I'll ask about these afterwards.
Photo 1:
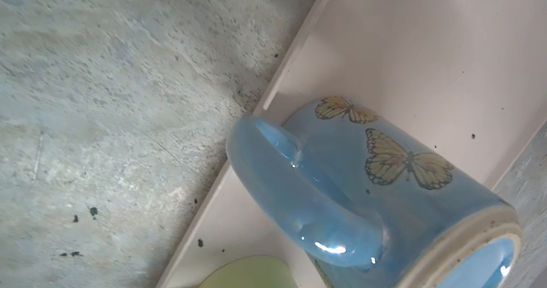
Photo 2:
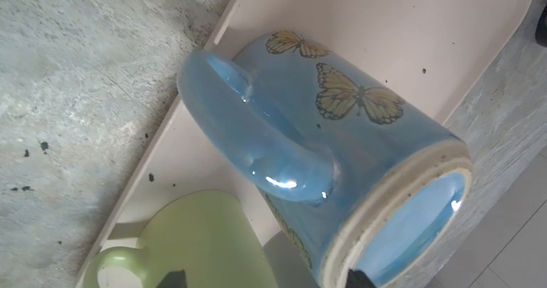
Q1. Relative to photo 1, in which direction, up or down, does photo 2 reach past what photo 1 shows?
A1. down

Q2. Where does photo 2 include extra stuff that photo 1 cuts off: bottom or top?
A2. bottom

